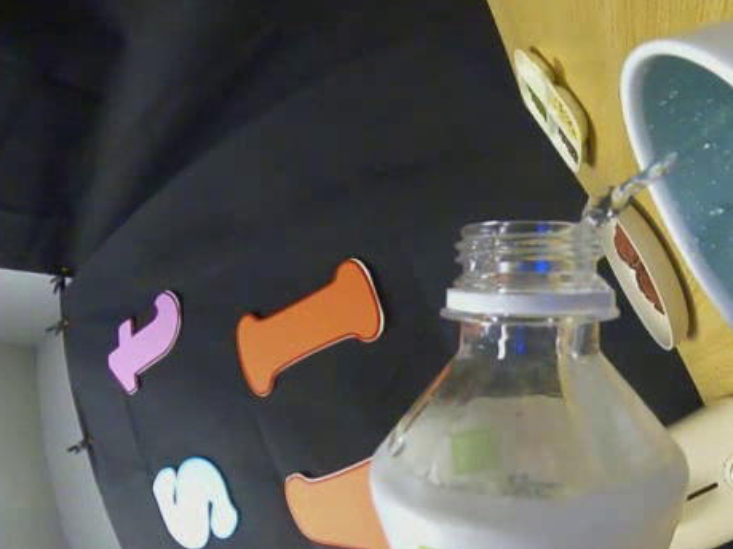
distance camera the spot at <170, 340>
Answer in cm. 99.5
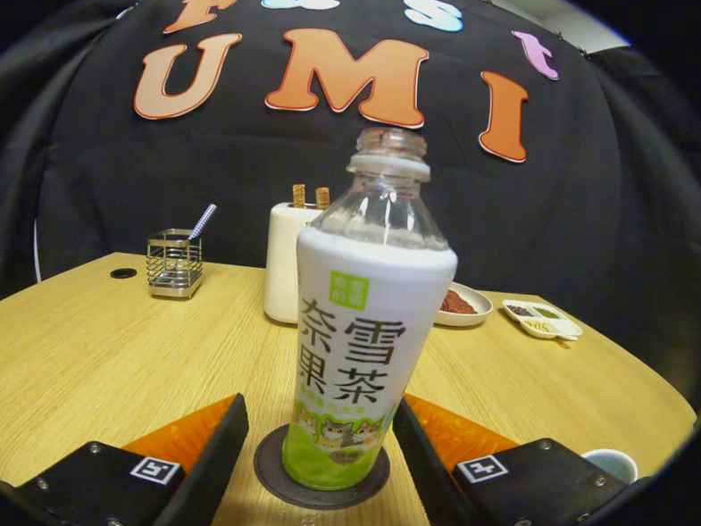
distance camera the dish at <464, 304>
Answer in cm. 45.2
